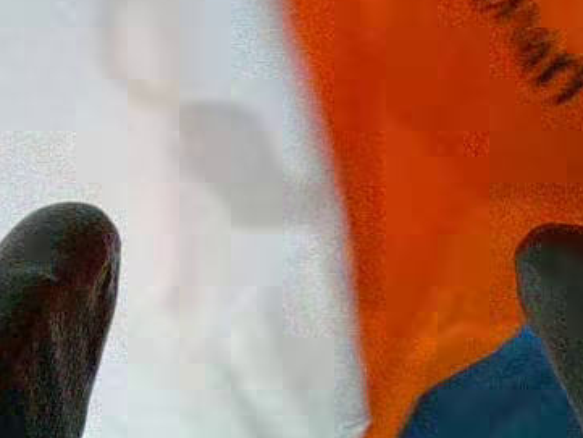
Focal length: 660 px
(1) Quick one: depth of point column 88, row 311? No need to be exact. Reply in plain English.
Solution: In camera coordinates, point column 88, row 311 has a depth of 84 millimetres.
(2) Of point column 15, row 391 and point column 92, row 341, which lies nearer to the camera? Reply in plain English.
Solution: Of point column 92, row 341 and point column 15, row 391, the one nearer the lens is point column 15, row 391.
(3) Distance of point column 2, row 432 from camera < 30 millimetres?
Solution: no
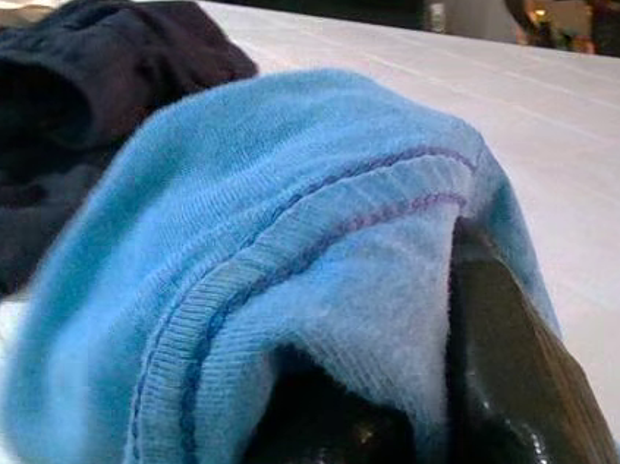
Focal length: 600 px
(4) Quick one: depth of point column 32, row 57? No need to be exact. Reply in plain English.
Solution: In camera coordinates, point column 32, row 57 has a depth of 299 millimetres.
(5) Of point column 327, row 378 and point column 24, row 106, which lies nearer to the camera? Reply in plain English.
Solution: Of point column 24, row 106 and point column 327, row 378, the one nearer the lens is point column 327, row 378.
(6) Distance of point column 151, row 227 from camera < 46 millimetres?
Solution: no
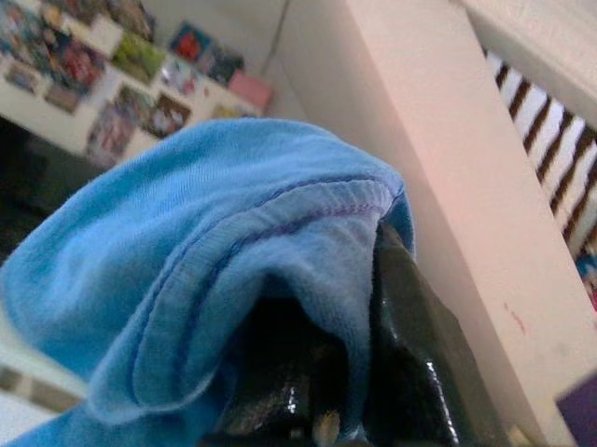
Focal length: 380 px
(7) Quick one: depth of point column 387, row 167? No need to be exact. Reply in plain English.
Solution: In camera coordinates, point column 387, row 167 has a depth of 94 millimetres.
(8) Of point column 379, row 267 and point column 172, row 141, which lies nearer to the camera? Reply in plain English.
Solution: Of point column 172, row 141 and point column 379, row 267, the one nearer the lens is point column 379, row 267.
(9) Distance of point column 105, row 214 from camera < 230 millimetres?
Solution: yes
